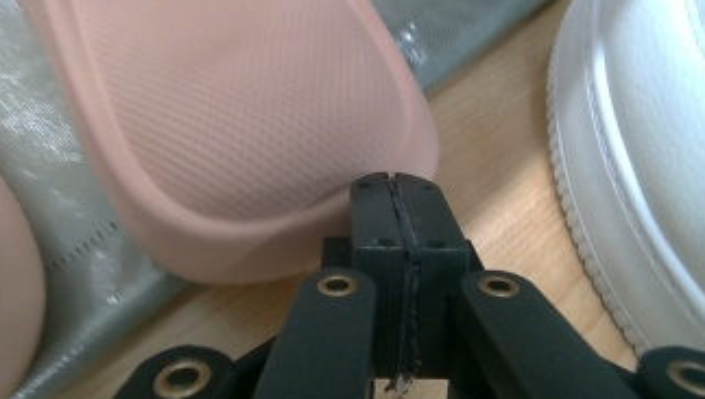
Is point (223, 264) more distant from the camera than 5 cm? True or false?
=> True.
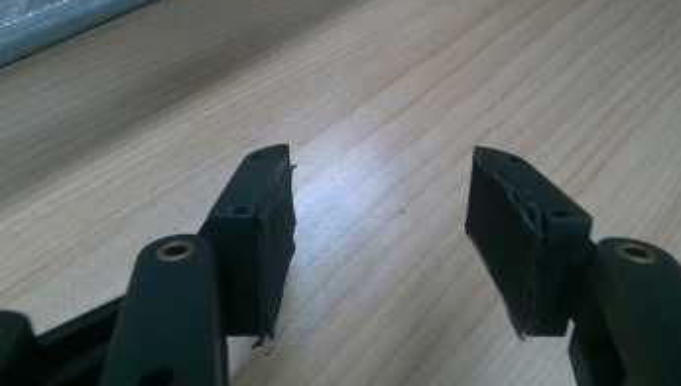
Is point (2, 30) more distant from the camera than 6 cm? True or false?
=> True.
